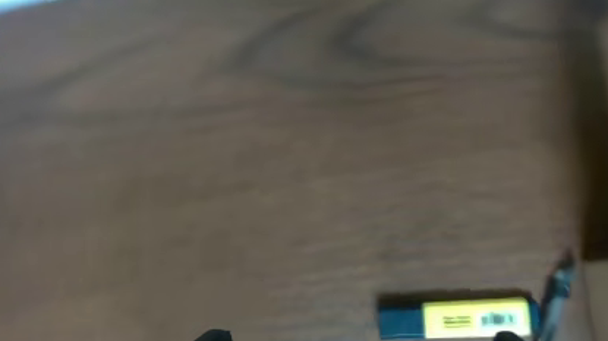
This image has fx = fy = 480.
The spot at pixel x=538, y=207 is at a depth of 34.5 cm.
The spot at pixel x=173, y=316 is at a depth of 38.0 cm.
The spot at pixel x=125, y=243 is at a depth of 39.9 cm.
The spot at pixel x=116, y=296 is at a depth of 39.2 cm.
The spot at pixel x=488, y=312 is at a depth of 32.4 cm.
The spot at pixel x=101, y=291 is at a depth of 39.4 cm.
